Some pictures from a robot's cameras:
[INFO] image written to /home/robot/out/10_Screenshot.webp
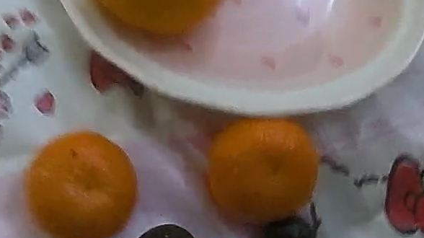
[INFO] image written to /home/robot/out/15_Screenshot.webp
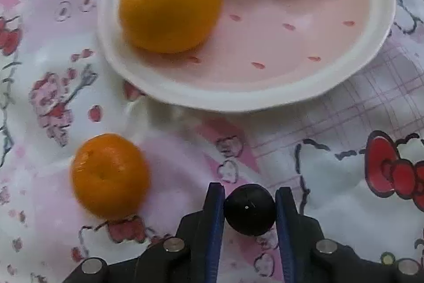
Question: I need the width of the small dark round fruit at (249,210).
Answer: 2.4 cm

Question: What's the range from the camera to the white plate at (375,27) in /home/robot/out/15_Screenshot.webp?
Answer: 13.8 cm

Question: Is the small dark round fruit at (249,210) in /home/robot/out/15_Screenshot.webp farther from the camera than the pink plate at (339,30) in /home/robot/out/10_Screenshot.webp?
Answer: no

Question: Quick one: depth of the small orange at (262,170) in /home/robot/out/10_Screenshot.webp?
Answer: 16.2 cm

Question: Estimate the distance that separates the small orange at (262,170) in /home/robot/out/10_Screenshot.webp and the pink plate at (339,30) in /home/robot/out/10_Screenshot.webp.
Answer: 9.8 cm

